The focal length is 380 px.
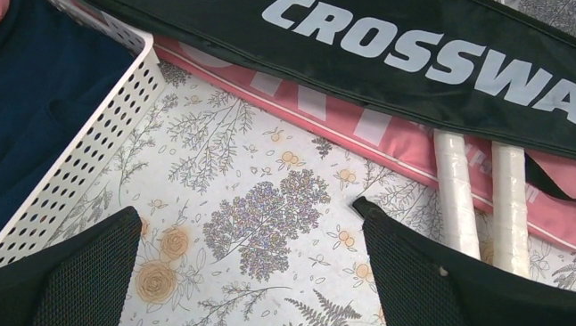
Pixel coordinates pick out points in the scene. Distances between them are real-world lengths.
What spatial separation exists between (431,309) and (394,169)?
30.0cm

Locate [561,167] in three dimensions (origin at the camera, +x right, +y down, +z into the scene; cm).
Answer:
(25.8, 0.5, 38.0)

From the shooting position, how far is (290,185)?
386 mm

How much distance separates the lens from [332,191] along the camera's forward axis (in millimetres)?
386

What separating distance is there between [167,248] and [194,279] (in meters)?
0.040

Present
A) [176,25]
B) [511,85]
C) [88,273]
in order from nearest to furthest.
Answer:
[88,273] → [176,25] → [511,85]

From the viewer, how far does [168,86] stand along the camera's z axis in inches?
16.04

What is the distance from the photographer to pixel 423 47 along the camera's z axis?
392mm

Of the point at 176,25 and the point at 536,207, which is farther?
the point at 536,207

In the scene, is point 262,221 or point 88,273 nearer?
point 88,273

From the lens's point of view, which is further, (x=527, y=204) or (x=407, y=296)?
(x=527, y=204)

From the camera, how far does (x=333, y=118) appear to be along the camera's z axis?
0.389 m

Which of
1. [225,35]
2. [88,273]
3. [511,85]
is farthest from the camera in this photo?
[511,85]

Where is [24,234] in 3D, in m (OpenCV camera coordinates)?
(-0.226, 0.062, 0.309)

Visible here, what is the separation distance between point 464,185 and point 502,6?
196mm

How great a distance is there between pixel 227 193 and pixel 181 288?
0.101 meters

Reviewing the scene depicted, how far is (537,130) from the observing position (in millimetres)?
366

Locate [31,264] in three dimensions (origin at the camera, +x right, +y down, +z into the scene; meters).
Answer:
(-0.061, 0.024, 0.086)

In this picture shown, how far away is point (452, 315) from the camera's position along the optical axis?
0.282 ft

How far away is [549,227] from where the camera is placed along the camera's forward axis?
0.372 m

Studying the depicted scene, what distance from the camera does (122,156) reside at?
38.6 centimetres

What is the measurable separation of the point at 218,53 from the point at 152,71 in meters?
0.075

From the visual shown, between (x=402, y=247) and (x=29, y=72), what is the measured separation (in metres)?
0.385
